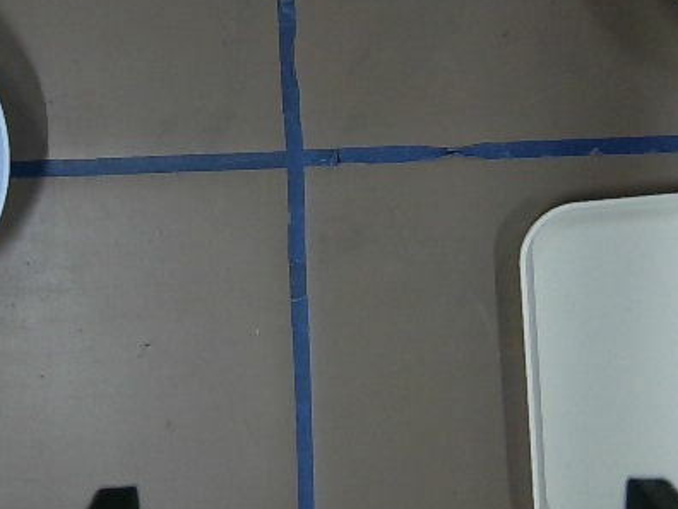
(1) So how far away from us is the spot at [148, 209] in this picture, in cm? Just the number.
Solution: 46.9
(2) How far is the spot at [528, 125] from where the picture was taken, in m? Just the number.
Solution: 0.465
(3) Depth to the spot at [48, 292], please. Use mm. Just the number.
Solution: 478
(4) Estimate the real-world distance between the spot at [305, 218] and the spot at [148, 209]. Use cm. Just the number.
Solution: 9.4
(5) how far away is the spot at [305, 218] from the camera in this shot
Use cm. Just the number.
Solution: 47.2
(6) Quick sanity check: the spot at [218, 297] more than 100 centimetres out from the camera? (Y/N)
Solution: N
